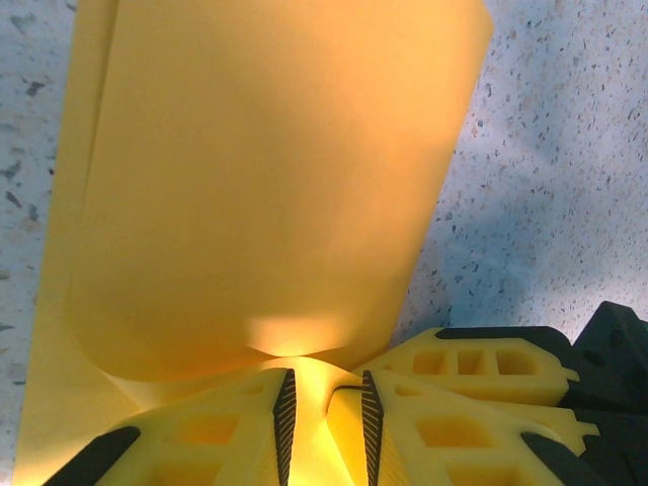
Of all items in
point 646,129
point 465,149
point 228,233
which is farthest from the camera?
point 646,129

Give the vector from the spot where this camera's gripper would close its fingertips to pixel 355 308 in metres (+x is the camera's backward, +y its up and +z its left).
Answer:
(-0.027, 0.014, -0.008)

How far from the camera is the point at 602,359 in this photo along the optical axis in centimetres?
11.3

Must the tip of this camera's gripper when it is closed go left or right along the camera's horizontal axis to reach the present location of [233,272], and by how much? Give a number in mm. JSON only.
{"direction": "left", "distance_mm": 23}

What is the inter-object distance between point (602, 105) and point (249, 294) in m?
0.173

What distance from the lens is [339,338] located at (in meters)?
0.119

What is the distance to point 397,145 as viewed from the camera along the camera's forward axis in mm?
111

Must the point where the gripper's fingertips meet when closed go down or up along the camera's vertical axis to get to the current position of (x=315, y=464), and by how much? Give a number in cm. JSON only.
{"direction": "down", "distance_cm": 3.7}

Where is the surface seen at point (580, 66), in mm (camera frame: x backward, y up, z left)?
(-153, 69, -101)

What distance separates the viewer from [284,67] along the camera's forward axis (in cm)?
8.7

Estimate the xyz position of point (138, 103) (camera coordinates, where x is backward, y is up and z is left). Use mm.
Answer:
(-74, 26, 35)

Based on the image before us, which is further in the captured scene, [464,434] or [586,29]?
[586,29]

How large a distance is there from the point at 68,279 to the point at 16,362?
0.018 meters

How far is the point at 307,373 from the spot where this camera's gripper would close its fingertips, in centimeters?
2.2

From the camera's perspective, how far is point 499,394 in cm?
10.3

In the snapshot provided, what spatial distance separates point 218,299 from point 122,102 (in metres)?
0.046

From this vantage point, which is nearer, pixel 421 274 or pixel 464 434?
pixel 464 434

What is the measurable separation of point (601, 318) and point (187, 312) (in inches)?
5.10

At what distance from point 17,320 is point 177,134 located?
4.6cm

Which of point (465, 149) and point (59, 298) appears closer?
point (59, 298)

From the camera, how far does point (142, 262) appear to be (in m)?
0.082

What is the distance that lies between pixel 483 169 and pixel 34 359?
0.135 metres

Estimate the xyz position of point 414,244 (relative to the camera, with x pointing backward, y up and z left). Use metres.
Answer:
(-0.127, -0.001, -0.029)

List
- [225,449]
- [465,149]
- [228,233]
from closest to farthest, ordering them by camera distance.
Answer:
[225,449], [228,233], [465,149]

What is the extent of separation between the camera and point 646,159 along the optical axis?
0.211m

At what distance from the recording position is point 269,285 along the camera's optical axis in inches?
3.96

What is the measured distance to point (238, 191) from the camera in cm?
8.9
